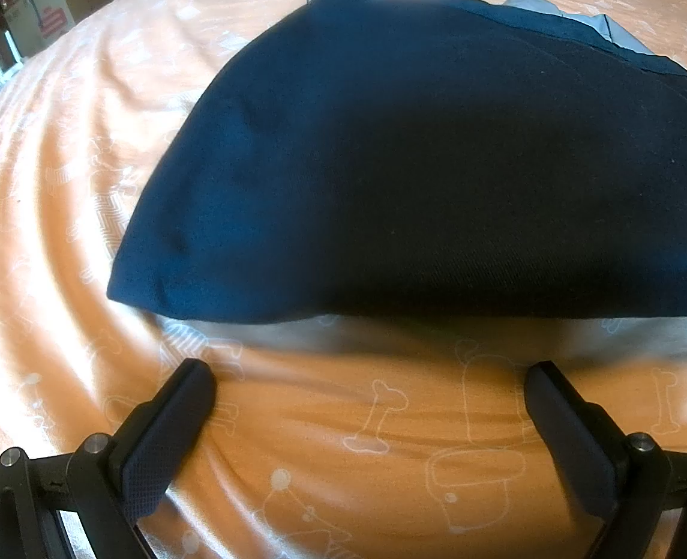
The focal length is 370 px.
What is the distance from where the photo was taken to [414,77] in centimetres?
14.6

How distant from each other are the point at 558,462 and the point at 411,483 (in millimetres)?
39

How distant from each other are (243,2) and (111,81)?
0.176 meters

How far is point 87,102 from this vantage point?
0.207m

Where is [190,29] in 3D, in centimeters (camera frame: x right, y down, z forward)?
(-15.2, -23.4, 27.1)

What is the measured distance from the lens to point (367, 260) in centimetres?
9.8

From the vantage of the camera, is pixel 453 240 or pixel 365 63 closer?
pixel 453 240

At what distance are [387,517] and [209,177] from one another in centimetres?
12.2

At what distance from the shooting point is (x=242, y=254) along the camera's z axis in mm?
107

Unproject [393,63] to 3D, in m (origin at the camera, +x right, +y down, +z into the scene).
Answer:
(0.023, -0.103, 0.154)

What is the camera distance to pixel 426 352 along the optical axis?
0.334ft

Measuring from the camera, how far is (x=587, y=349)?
9.4cm

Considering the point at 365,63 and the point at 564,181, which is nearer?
the point at 564,181

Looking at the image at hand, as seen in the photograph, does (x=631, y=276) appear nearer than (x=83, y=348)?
Yes

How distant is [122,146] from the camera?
173 millimetres

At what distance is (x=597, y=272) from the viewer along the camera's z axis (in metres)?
0.085

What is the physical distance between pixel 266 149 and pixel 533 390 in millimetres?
120

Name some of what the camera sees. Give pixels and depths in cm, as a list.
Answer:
- orange bedsheet (374,460): 8.7 cm
- folded navy garment (482,160): 11.5 cm
